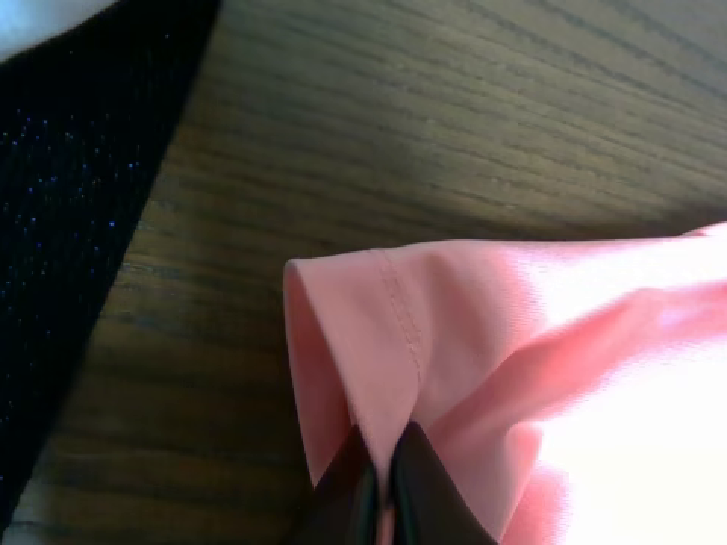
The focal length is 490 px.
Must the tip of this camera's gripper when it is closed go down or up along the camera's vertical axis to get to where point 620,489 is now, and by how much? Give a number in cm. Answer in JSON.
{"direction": "down", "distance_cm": 2.0}

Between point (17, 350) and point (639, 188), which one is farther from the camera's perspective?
point (639, 188)

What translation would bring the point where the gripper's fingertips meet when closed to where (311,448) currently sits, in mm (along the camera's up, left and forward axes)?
(-3, 13, 9)

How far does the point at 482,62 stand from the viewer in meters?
0.140

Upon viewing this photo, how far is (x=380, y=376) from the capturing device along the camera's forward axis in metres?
0.099

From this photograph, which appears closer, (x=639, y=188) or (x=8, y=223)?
(x=8, y=223)

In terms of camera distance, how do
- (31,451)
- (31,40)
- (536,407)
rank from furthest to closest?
(536,407) > (31,451) > (31,40)

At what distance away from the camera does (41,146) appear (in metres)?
0.097

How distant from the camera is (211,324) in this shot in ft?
0.346

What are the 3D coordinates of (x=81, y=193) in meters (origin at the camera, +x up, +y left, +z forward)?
(0.016, 0.056, 0.099)

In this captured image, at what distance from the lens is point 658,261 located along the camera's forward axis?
13.5cm

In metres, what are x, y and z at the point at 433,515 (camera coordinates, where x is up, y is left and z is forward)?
(-0.030, -0.009, 0.060)

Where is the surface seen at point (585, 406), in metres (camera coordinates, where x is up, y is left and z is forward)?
(-0.033, -0.054, 0.119)

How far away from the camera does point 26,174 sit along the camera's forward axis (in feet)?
0.313

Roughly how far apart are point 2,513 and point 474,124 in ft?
0.443

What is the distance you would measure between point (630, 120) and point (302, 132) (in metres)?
0.105

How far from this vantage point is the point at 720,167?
0.160m

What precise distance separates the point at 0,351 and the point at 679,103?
19.8 cm

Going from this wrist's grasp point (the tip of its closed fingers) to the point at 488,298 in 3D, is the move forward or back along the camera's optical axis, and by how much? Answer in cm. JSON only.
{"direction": "forward", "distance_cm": 1.9}

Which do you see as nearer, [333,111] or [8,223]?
[8,223]

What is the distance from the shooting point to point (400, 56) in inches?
5.21

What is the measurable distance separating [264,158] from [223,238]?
0.022 m

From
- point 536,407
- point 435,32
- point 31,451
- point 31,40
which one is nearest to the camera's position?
point 31,40

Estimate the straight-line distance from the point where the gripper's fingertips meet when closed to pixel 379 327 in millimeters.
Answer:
25

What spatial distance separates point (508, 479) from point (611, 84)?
12.4cm

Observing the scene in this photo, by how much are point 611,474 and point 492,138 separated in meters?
0.093

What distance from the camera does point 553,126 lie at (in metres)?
0.143
